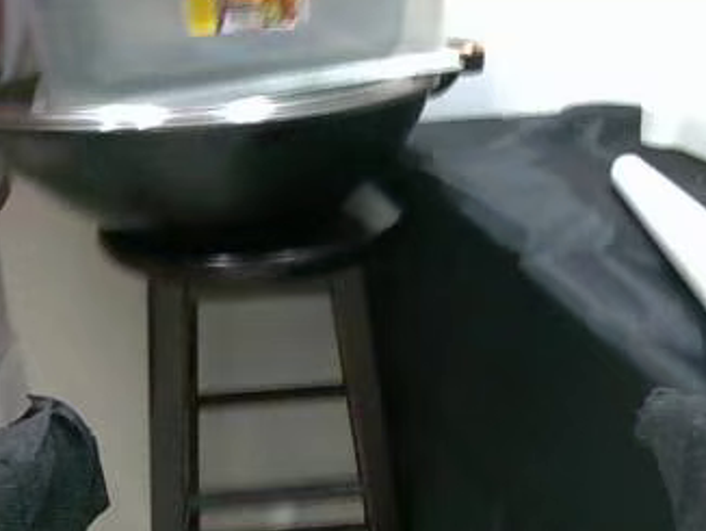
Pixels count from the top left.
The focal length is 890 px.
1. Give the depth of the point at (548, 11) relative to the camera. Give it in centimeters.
About 94.9 centimeters
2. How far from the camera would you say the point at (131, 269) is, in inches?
About 28.5 inches
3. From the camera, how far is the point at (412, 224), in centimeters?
About 75.4 centimeters
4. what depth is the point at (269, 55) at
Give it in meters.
About 0.670 meters
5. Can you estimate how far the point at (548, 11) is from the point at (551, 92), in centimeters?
About 8.2 centimeters
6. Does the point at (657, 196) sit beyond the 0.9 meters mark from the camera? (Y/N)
N
